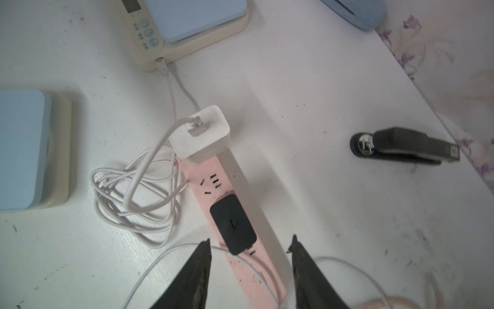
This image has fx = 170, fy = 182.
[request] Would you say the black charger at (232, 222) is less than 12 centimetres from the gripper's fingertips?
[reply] yes
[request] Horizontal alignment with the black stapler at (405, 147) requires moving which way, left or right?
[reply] right
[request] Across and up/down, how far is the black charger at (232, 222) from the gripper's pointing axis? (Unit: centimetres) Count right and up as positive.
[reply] [-1.6, -3.5]
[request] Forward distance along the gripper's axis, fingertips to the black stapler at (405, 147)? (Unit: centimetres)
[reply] 13.3
